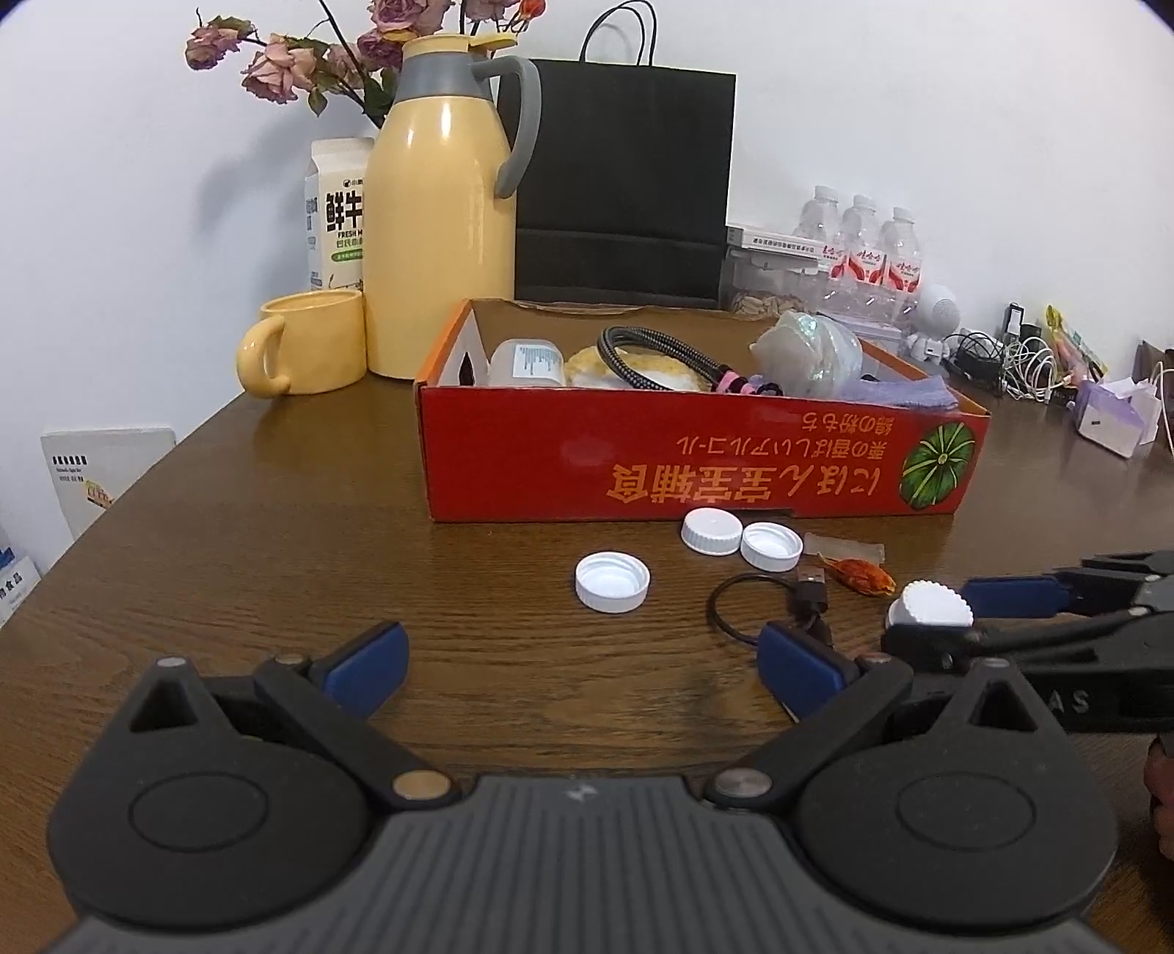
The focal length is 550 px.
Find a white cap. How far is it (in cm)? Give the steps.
Position in the image: (609, 581)
Edge pixels: (575, 582), (649, 582)
Size in the image = 649 - 575 = 74 px
Real size ≈ 3.0 cm
Depth = focal length · real size / size in the image = 550 · 3.0 / 74 = 22.3 cm
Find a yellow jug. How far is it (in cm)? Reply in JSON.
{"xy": [442, 166], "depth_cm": 36.9}
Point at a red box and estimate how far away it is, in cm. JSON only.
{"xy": [503, 452], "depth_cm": 24.4}
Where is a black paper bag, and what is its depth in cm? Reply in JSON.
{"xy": [625, 183], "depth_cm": 51.2}
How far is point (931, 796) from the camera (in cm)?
4.9
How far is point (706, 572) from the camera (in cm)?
24.1
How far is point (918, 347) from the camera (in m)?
0.670
